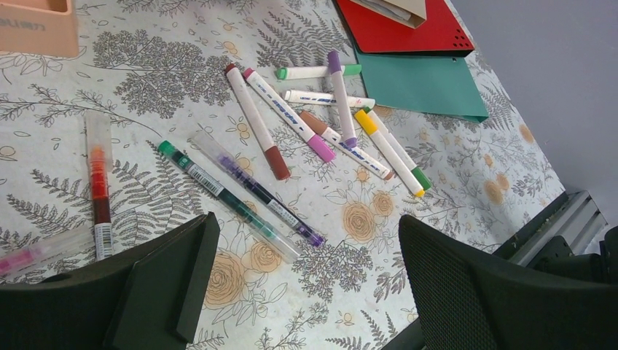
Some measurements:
How far across, left or right, is the red pen located at (98, 183) from the jaws in centimeters? Roughly is fine. Don't use digits.
Answer: Left: fourteen centimetres
How far left or right of the fingertips is the green pen located at (219, 192) in centimeters? Roughly is fine. Don't use digits.
Answer: Left: seven centimetres
need to line the fingers up with the purple pen located at (263, 192), which way, left or right?
Answer: Left
